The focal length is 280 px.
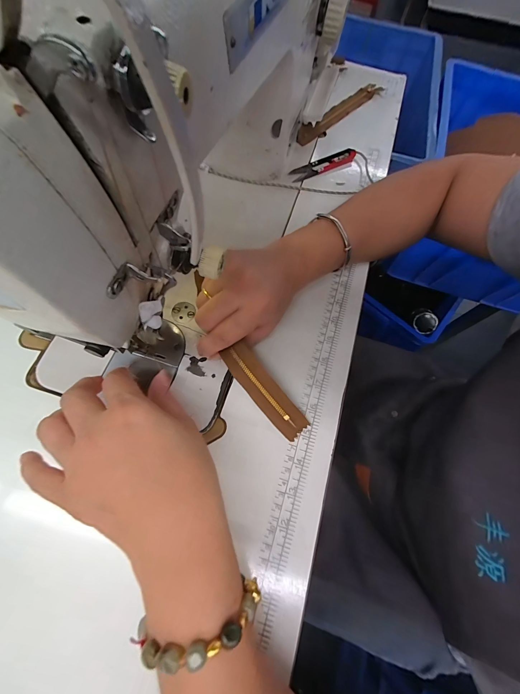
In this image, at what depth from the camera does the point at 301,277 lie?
0.276m

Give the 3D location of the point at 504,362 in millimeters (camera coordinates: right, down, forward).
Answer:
(215, 14, 245)

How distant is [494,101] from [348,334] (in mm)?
822

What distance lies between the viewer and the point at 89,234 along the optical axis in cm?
10.7

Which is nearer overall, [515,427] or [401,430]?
[515,427]

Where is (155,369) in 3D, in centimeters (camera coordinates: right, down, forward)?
(-10.2, 2.2, 27.2)

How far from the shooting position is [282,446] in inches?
10.12

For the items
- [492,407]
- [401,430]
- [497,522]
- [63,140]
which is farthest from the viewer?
[401,430]

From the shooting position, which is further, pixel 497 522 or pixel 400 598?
pixel 400 598

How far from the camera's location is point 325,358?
11.48 inches

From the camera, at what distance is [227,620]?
0.480 feet

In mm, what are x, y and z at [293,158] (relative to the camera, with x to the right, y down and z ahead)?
(47, -264, 391)

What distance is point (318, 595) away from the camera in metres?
0.289

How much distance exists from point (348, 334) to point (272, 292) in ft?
0.378

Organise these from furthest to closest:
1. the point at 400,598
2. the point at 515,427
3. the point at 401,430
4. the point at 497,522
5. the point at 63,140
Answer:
the point at 401,430 → the point at 400,598 → the point at 515,427 → the point at 497,522 → the point at 63,140

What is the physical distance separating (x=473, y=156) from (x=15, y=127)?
1.246ft

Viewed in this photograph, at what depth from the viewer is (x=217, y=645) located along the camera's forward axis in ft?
0.457

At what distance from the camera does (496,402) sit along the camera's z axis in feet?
0.765

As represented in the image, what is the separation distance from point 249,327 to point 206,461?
0.356ft

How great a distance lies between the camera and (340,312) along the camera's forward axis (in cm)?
31.2

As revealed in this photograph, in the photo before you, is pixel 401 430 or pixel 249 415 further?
pixel 401 430

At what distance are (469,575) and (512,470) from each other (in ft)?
0.256

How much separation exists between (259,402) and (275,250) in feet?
0.479
